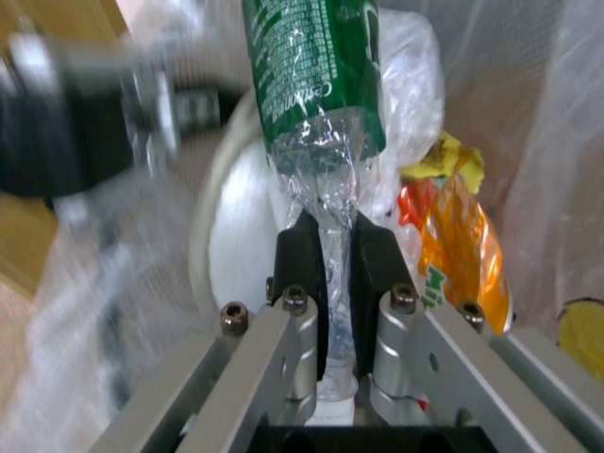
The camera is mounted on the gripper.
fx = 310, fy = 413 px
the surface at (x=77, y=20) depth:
46.3cm
